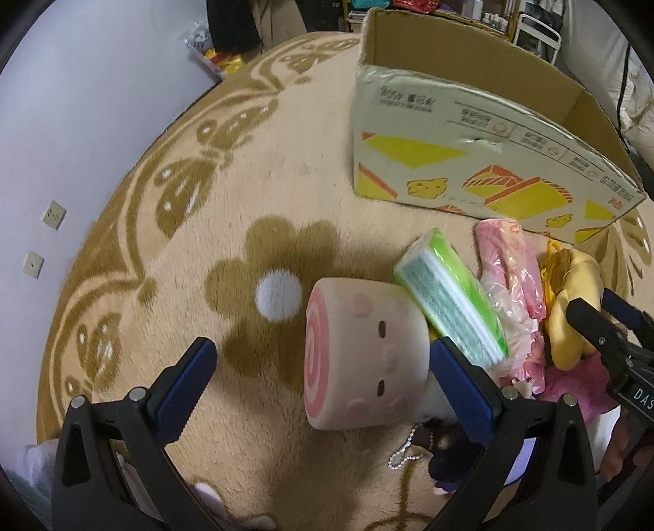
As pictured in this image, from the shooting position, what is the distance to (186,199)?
21.9 centimetres

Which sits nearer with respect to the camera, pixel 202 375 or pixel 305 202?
pixel 202 375

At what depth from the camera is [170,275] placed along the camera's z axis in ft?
0.584

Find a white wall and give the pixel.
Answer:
(81, 123)

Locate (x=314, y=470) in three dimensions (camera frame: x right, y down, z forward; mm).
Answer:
(-6, 132, 124)

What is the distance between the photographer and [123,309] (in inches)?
7.25

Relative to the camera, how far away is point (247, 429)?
13.7cm

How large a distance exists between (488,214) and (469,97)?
113 mm

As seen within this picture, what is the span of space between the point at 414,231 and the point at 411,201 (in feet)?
0.076

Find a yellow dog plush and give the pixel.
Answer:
(561, 333)

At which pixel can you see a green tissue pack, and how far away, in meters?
(449, 294), 0.105 meters

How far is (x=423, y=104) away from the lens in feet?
0.303

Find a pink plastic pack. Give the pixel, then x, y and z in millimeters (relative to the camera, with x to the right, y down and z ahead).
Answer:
(511, 265), at (129, -1, 139)

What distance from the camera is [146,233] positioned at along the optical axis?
0.211m

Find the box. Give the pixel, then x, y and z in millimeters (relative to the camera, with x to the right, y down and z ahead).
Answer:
[470, 163], at (87, -61, 121)

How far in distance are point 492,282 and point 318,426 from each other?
142mm

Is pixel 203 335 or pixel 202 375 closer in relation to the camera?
pixel 202 375

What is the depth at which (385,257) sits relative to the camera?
0.563 feet

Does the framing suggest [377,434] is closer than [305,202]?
Yes

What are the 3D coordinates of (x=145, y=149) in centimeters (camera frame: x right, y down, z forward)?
(-76.6, -50.6, 80.0)

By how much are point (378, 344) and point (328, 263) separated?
0.275 feet

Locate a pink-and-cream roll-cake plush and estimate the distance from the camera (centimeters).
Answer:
(363, 351), 9.7 centimeters

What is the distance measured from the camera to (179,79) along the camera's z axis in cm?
73.6
